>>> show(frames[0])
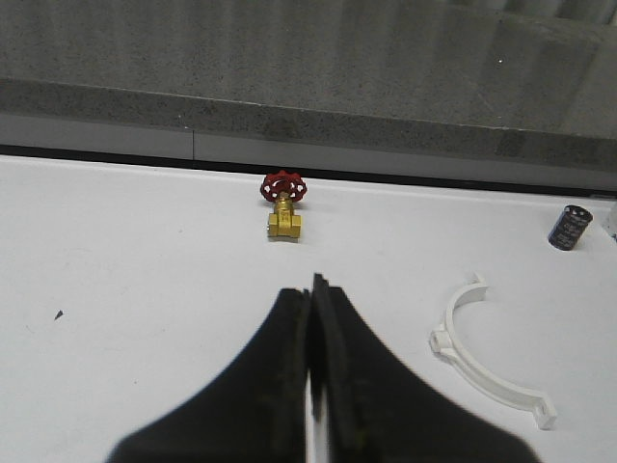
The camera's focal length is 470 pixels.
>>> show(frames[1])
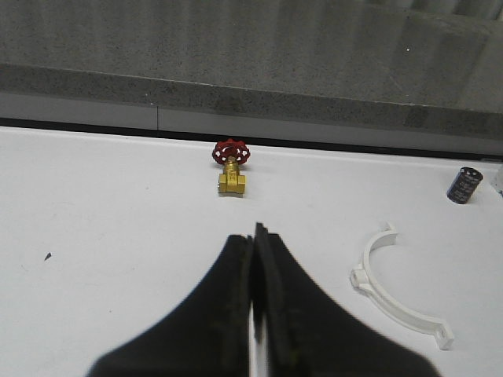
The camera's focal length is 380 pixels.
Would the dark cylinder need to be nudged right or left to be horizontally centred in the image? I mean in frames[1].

left

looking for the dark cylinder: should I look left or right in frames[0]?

right

